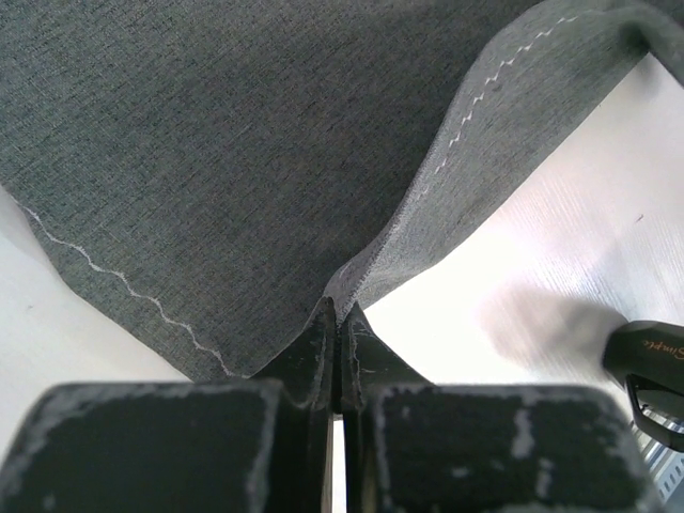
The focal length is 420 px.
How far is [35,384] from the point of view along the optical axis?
204mm

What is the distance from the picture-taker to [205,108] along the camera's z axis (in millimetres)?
216

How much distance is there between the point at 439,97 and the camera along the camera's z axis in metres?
0.27

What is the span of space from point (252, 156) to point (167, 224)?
2.30 inches

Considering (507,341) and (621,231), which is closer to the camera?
(507,341)

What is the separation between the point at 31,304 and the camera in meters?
0.20

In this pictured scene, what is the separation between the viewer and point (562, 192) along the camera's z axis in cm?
32.9

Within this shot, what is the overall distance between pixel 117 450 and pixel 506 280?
1.051 feet

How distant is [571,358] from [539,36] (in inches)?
10.34

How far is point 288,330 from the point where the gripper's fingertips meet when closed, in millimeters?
111

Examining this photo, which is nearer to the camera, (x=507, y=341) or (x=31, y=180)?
(x=31, y=180)

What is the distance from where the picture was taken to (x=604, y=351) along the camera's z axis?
37.9 centimetres

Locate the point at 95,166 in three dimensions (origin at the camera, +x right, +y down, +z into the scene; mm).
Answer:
(-121, -44, 201)

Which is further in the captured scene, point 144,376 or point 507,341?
point 507,341

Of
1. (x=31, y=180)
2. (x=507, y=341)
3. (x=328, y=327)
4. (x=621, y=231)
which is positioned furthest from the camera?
(x=621, y=231)

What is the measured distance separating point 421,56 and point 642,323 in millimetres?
305

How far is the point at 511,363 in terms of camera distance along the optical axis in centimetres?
33.5

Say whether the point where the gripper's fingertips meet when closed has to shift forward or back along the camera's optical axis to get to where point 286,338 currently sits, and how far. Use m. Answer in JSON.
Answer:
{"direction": "forward", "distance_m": 0.103}

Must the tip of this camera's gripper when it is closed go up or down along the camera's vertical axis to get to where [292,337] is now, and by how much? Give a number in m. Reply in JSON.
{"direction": "down", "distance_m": 0.030}

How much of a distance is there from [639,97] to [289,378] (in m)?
0.41

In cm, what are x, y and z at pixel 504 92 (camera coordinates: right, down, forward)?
(10.8, -11.2, 28.0)

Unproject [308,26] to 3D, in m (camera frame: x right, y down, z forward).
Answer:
(-0.021, -0.129, 0.231)

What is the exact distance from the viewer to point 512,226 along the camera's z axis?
0.31 m

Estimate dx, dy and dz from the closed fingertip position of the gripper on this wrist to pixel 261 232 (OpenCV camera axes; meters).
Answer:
(-0.046, -0.033, 0.088)

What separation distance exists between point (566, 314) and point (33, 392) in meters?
0.38

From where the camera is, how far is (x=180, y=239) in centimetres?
22.1

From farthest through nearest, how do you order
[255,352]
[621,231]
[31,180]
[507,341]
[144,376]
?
[621,231], [507,341], [255,352], [144,376], [31,180]
